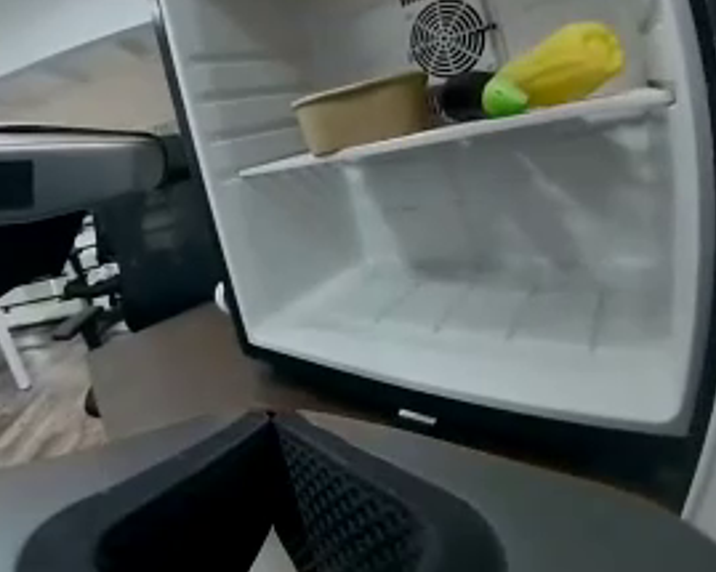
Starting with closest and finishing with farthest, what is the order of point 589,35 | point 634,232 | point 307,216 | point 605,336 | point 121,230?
point 589,35 → point 605,336 → point 634,232 → point 307,216 → point 121,230

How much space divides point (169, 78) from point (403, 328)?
0.345 metres

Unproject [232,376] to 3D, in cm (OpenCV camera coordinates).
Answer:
(-14.8, 11.4, 47.7)

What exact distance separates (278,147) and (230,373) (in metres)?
0.283

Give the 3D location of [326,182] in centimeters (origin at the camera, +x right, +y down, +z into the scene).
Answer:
(-3.9, -13.2, 50.2)

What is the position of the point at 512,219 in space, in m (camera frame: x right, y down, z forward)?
(0.170, -0.068, 0.436)

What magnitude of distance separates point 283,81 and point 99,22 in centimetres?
332.6

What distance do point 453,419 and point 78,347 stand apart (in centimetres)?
309.5

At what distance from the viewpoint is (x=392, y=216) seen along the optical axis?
0.524 metres

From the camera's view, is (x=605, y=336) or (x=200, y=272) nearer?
(x=605, y=336)

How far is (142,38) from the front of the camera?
270.6 centimetres

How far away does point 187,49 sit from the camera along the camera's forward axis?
32.7 cm

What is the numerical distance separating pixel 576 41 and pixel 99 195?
304 mm

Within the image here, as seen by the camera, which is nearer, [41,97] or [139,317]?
[139,317]

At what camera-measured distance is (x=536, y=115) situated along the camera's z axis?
0.223 metres

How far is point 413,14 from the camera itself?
0.385 meters

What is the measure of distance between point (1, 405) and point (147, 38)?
3102 mm

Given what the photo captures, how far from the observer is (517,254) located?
1.462ft

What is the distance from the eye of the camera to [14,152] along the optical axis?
0.111 metres

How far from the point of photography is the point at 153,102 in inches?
121.62

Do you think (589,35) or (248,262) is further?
(248,262)

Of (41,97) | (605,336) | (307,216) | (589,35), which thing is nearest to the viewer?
(589,35)

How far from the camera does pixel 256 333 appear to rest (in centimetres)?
44.0
